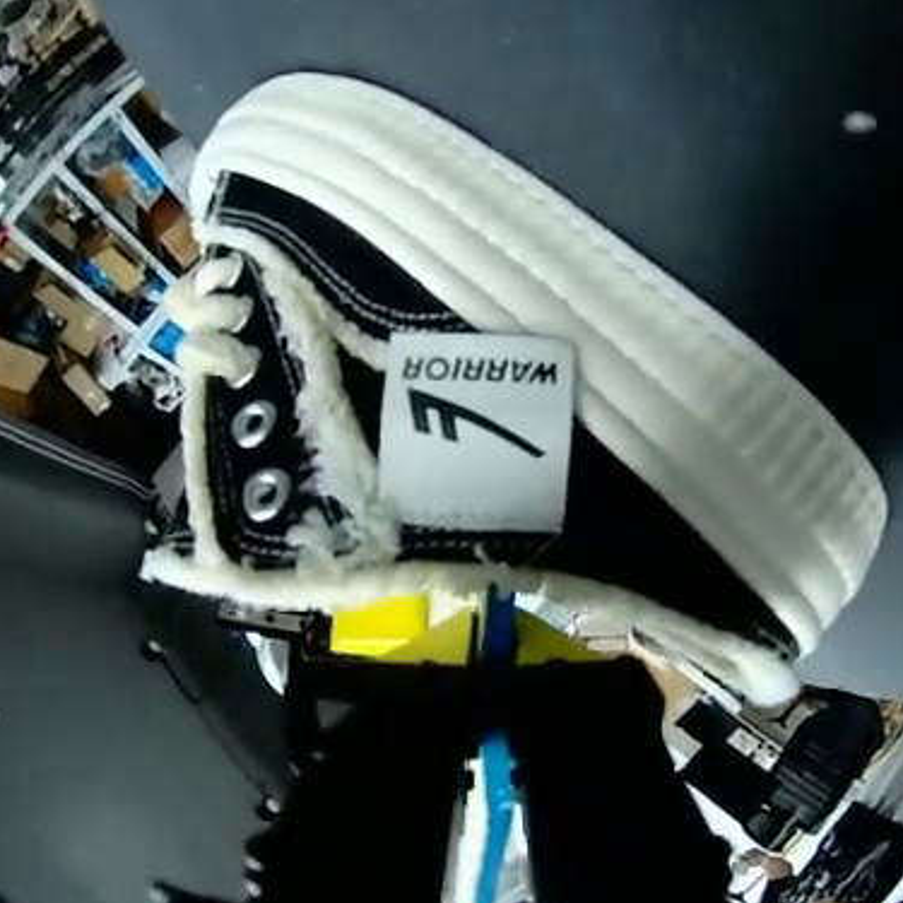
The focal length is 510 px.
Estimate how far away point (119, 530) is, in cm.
348.1
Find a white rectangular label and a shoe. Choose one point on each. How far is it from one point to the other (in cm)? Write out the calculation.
White rectangular label: pixel (477, 405), depth ≈ 9.2 cm
Shoe: pixel (359, 222), depth ≈ 10.4 cm
Offset in the image plane ≈ 4.9 cm
Depth offset = 10.4 - 9.2 = 1.2 cm
Total distance = sqrt(offset in the image plane^2 + depth offset^2) = sqrt(4.9^2 + 1.2^2) = 5.0 cm
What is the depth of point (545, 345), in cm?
9.1
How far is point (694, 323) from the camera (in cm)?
8.9
